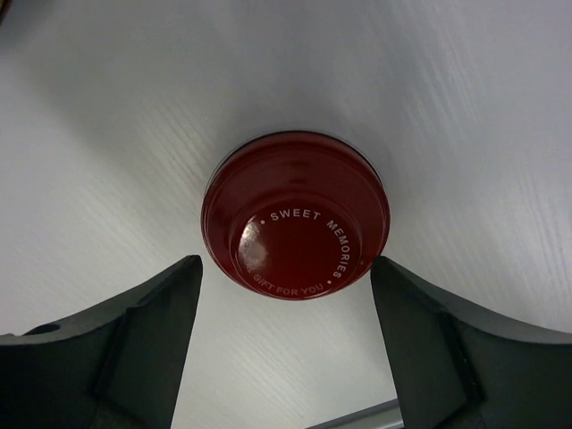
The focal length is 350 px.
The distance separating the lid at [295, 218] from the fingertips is 1.0 in.
